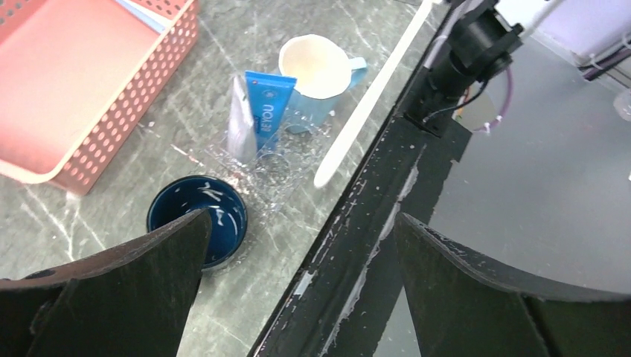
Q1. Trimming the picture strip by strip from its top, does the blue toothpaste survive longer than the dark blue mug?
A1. no

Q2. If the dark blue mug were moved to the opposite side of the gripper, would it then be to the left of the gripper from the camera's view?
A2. no

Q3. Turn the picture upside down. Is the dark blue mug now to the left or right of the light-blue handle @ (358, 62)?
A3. right

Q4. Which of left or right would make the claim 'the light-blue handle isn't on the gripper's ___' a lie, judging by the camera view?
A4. right

